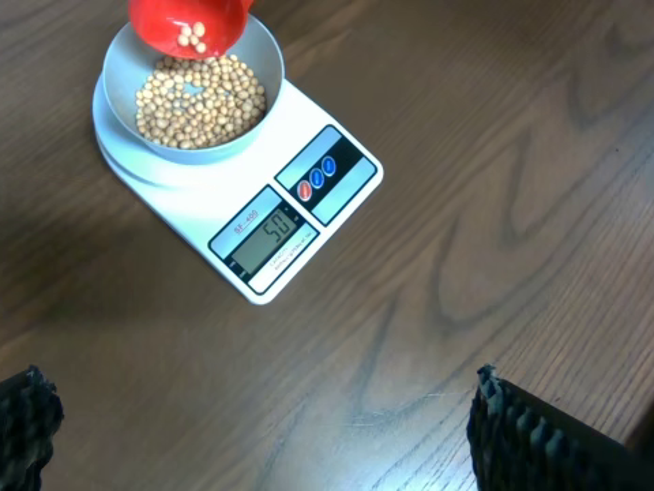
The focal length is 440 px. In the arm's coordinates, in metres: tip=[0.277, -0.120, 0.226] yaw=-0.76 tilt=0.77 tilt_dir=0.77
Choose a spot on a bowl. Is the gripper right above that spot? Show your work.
Bowl: at (130, 62)
Where the gripper would land: (252, 393)
Gap right in the picture ≈ -0.093 m
Gap up in the picture ≈ 0.223 m
Picture right, in the arm's axes = (cos(yaw), sin(yaw)) = (cos(-0.76), sin(-0.76)) = (0.725, -0.689)
Picture up, in the arm's axes = (-sin(yaw), cos(yaw)) = (0.689, 0.725)
Move = gap right × picture right + gap up × picture up = -0.093 × (0.725, -0.689) + 0.223 × (0.689, 0.725) = (0.086, 0.226) m
New position = tip + move = (0.277, -0.120) + (0.086, 0.226) = (0.363, 0.106) m
Distance to move = √(0.086² + 0.226²) = 0.242 m
Lined up (within 0.02 m)? 0.242 ≥ 0.02, so no
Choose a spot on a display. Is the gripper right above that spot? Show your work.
Display: at (278, 227)
Where the gripper would land: (252, 393)
Gap right in the picture ≈ 0.017 m
Gap up in the picture ≈ 0.121 m
Picture right, in the arm's axes = (cos(yaw), sin(yaw)) = (cos(-0.76), sin(-0.76)) = (0.725, -0.689)
Picture up, in the arm's axes = (-sin(yaw), cos(yaw)) = (0.689, 0.725)
Move = gap right × picture right + gap up × picture up = 0.017 × (0.725, -0.689) + 0.121 × (0.689, 0.725) = (0.096, 0.076) m
New position = tip + move = (0.277, -0.120) + (0.096, 0.076) = (0.373, -0.044) m
Distance to move = √(0.096² + 0.076²) = 0.122 m
Lined up (within 0.02 m)? 0.122 ≥ 0.02, so no
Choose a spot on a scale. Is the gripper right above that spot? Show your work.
Scale: at (256, 206)
Where the gripper would land: (252, 393)
Gap right in the picture ≈ 0.000 m
Gap up in the picture ≈ 0.135 m
Picture right, in the arm's axes = (cos(yaw), sin(yaw)) = (cos(-0.76), sin(-0.76)) = (0.725, -0.689)
Picture up, in the arm's axes = (-sin(yaw), cos(yaw)) = (0.689, 0.725)
Move = gap right × picture right + gap up × picture up = 0.000 × (0.725, -0.689) + 0.135 × (0.689, 0.725) = (0.093, 0.098) m
New position = tip + move = (0.277, -0.120) + (0.093, 0.098) = (0.370, -0.022) m
Distance to move = √(0.093² + 0.098²) = 0.135 m
Lined up (within 0.02 m)? 0.135 ≥ 0.02, so no
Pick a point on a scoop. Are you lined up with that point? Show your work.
Scoop: at (150, 22)
Where the gripper would land: (252, 393)
Gap right in the picture ≈ -0.064 m
Gap up in the picture ≈ 0.203 m
Picture right, in the arm's axes = (cos(yaw), sin(yaw)) = (cos(-0.76), sin(-0.76)) = (0.725, -0.689)
Picture up, in the arm's axes = (-sin(yaw), cos(yaw)) = (0.689, 0.725)
Move = gap right × picture right + gap up × picture up = -0.064 × (0.725, -0.689) + 0.203 × (0.689, 0.725) = (0.093, 0.191) m
New position = tip + move = (0.277, -0.120) + (0.093, 0.191) = (0.370, 0.071) m
Distance to move = √(0.093² + 0.191²) = 0.212 m
Lined up (within 0.02 m)? 0.212 ≥ 0.02, so no
